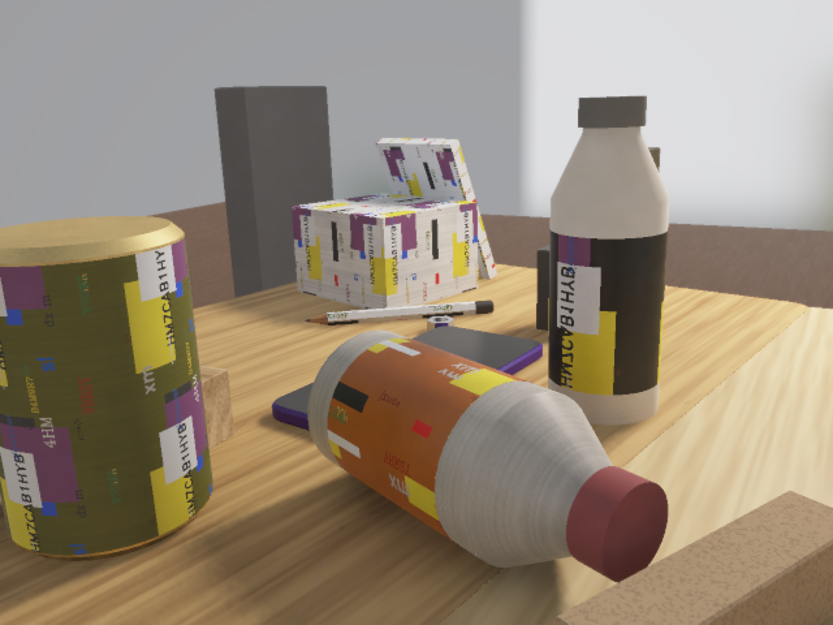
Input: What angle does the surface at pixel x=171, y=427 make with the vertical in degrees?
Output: Around 0°.
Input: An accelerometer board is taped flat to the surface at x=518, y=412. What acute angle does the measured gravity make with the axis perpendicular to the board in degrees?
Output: Around 35°.
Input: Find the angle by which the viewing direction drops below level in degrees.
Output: Around 16°.
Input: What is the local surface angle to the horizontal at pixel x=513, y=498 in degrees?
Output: Around 75°.
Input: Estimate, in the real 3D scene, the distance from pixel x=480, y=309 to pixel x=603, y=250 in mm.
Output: Around 211 mm.
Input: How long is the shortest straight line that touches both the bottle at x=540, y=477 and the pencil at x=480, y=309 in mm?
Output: Around 200 mm.
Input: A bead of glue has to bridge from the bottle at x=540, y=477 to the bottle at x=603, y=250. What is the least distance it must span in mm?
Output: Around 68 mm.
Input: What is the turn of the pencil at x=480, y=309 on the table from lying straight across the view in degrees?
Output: Around 9°.
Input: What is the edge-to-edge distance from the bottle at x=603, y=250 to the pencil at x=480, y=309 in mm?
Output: Around 145 mm.
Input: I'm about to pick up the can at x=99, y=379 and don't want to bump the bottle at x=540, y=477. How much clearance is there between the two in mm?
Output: Around 39 mm.
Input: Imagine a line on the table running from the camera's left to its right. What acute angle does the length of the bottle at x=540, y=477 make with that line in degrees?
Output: Around 52°.
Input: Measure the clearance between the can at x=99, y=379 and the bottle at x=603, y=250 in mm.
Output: Around 165 mm.
